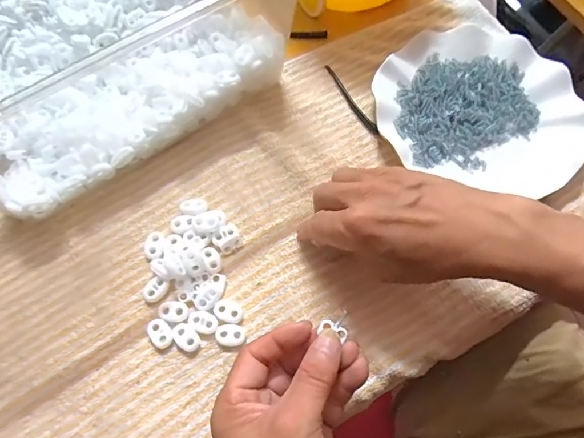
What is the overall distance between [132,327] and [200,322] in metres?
0.052

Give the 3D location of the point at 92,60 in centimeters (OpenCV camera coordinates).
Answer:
(-17.9, -14.2, 38.4)

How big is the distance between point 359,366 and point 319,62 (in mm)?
293

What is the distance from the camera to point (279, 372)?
0.934ft

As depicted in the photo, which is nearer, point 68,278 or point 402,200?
point 402,200

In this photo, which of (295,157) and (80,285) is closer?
(80,285)

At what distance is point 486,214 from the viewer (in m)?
0.264

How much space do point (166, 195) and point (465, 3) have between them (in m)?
0.369

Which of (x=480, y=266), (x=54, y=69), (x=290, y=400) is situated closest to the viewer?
(x=290, y=400)

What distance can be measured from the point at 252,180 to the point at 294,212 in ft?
0.155

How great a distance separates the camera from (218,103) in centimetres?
36.5

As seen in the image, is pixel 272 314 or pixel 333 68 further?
pixel 333 68

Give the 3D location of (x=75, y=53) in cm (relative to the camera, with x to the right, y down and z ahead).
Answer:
(-19.3, -14.7, 38.1)

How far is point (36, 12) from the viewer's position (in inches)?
15.52

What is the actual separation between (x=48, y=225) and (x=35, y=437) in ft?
0.513

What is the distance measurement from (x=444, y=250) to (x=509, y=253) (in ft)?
0.126

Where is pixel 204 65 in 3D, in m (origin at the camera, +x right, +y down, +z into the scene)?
(-0.078, -0.137, 0.382)

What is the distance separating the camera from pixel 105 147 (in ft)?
1.137

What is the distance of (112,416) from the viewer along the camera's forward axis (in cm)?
30.0

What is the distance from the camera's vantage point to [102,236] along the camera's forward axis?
352mm

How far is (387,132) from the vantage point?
37.2 cm

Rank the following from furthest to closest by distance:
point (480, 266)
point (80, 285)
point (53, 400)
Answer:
point (80, 285)
point (53, 400)
point (480, 266)

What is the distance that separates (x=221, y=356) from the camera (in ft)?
1.041
